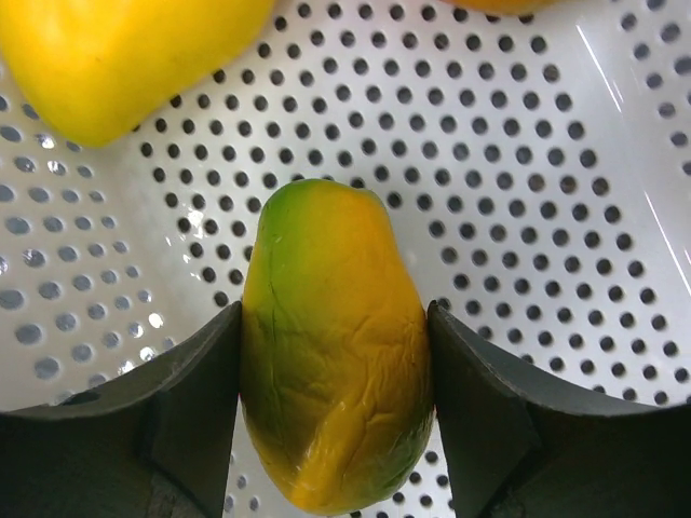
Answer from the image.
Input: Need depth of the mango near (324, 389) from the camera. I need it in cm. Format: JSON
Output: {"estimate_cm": 11.1}
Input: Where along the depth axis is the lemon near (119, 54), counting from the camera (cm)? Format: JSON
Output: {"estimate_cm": 12.9}
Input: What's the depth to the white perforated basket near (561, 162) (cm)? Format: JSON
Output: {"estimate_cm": 16.6}
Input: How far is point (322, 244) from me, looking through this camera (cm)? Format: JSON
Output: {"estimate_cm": 12.8}
